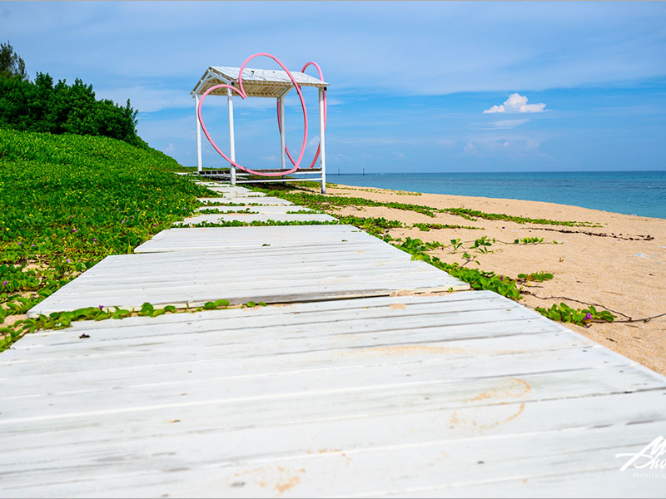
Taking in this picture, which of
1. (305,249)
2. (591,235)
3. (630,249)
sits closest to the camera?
(305,249)

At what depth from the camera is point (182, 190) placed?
1079 centimetres

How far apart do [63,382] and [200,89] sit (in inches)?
637

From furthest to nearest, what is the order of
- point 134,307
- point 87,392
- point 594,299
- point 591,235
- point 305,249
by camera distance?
point 591,235 > point 305,249 > point 594,299 > point 134,307 > point 87,392

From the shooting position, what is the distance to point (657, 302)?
355 centimetres

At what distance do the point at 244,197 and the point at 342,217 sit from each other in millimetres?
3596

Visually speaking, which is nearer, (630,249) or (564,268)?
(564,268)

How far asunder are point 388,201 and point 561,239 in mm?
6870

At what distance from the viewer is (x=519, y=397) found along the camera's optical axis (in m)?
1.56

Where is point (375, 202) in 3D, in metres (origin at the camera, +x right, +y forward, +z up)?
(1.09, 12.13, 1.21)

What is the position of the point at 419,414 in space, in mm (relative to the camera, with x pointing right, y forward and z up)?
(270, 1467, -516)

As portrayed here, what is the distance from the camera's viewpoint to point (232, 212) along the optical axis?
743cm

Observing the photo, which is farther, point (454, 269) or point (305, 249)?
point (305, 249)

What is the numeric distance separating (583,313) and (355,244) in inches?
86.1

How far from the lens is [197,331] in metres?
2.26

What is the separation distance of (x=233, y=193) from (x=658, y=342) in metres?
10.3

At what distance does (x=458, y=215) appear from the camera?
1048 cm

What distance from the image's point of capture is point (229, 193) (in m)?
11.8

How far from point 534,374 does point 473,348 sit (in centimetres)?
30

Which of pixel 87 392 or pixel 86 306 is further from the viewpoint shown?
pixel 86 306

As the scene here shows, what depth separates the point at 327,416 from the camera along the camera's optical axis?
1.46 m

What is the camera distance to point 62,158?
15.7m

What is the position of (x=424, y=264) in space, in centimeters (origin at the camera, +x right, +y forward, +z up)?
(71, 363, -11)
